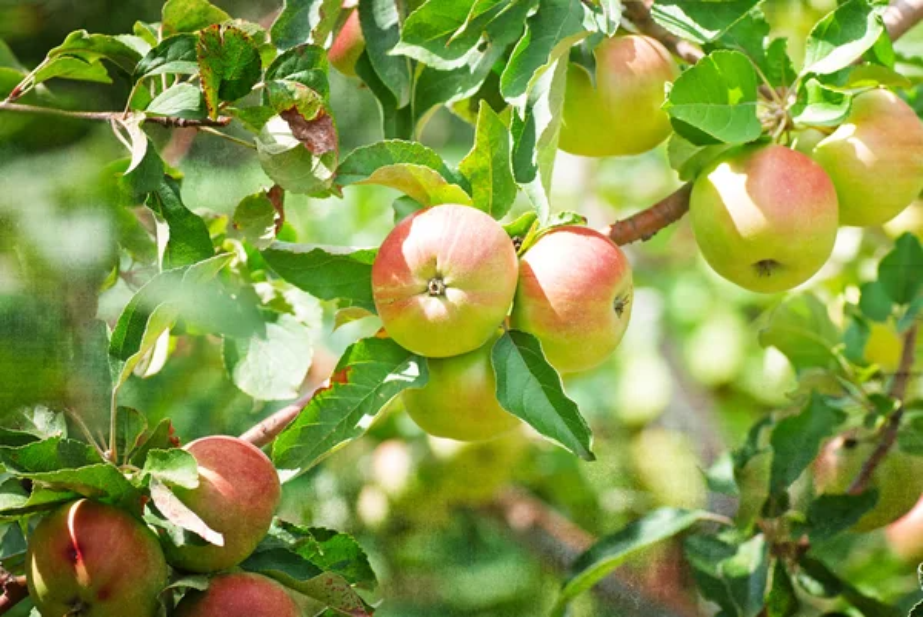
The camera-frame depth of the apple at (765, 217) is 32.5 in.
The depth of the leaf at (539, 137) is 31.3 in.
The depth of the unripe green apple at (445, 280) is 30.2 in.
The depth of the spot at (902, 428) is 41.5 in.
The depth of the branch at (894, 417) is 41.5 in.
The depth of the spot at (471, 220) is 30.6 in.
